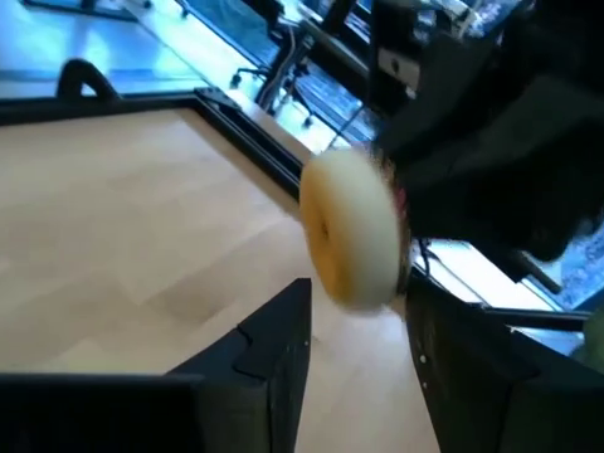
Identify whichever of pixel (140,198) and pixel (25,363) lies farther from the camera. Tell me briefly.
Pixel (140,198) lies farther out.
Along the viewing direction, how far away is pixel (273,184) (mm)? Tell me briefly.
Estimated at 659 mm.
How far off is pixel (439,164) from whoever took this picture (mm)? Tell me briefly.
Close to 135 mm.
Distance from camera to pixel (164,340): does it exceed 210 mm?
Yes.
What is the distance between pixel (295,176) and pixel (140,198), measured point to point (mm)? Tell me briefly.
About 291 mm apart.
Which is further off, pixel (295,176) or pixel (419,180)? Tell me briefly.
I think pixel (295,176).
